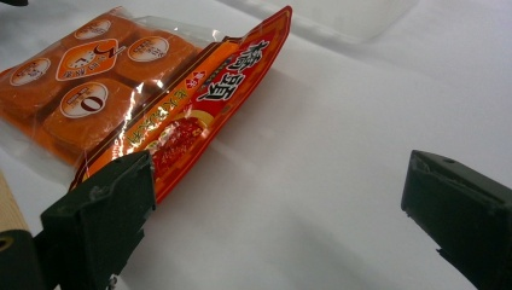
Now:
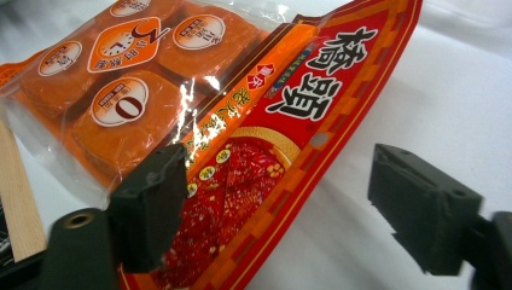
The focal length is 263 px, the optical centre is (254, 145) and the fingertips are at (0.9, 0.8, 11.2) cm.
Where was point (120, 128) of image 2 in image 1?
[84, 119]
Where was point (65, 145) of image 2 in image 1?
[36, 139]
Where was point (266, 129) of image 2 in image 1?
[195, 111]
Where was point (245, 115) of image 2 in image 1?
[183, 105]
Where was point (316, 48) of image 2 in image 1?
[235, 57]
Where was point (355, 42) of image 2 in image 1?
[257, 50]
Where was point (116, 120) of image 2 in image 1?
[82, 112]
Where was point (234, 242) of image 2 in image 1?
[166, 174]
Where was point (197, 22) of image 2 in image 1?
[147, 42]
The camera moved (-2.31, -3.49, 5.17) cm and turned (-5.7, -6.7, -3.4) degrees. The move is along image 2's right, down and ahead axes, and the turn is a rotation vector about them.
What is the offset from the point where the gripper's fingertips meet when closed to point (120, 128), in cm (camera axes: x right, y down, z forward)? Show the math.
Same point in image 1: (84, 119)
Lens distortion: small
Corrected for the turn = (84, 119) rotated by (5.7, 6.7, 3.4) degrees = (125, 86)
Shift in y = 86 − 128 = -42 px
Pixels from centre = 86 − 145 = -59 px
Depth = (focal length × move down − pixels from centre × move ahead) ÷ shift = (263 × (-3.49) − (-59) × 5.17) ÷ (-42) = (-917.87 − (-305.03)) ÷ (-42) = -612.84 ÷ (-42) = 14.6 cm
Right of the camera = (x − centre x) × depth ÷ focal length = (120 − 254) × 14.6 ÷ 263 = -7.4 cm
Down from the camera = (y − centre y) × depth ÷ focal length = (128 − 145) × 14.6 ÷ 263 = -0.9 cm
From the fingertips = (right, down, depth) − fingertips = (-7.4, -0.9, 14.6) − (0.9, 0.8, 11.2) = (-8.3, -1.7, 3.4) cm
Is that point where the fingertips would close? no
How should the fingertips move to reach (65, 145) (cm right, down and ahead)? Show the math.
Same point in image 1: (36, 139)
Lens distortion: small
Corrected for the turn = (36, 139) rotated by (5.7, 6.7, 3.4) degrees = (83, 103)
Shift in y = 103 − 145 = -42 px
Pixels from centre = 103 − 145 = -42 px
Depth = (focal length × move down − pixels from centre × move ahead) ÷ shift = (263 × (-3.49) − (-42) × 5.17) ÷ (-42) = (-917.87 − (-217.14)) ÷ (-42) = -700.73 ÷ (-42) = 16.7 cm
Right of the camera = (x − centre x) × depth ÷ focal length = (65 − 254) × 16.7 ÷ 263 = -12.0 cm
Down from the camera = (y − centre y) × depth ÷ focal length = (145 − 145) × 16.7 ÷ 263 = 0.0 cm
From the fingertips = (right, down, depth) − fingertips = (-12.0, 0.0, 16.7) − (0.9, 0.8, 11.2) = (-12.9, -0.8, 5.5) cm
Is that point where the fingertips would close? no
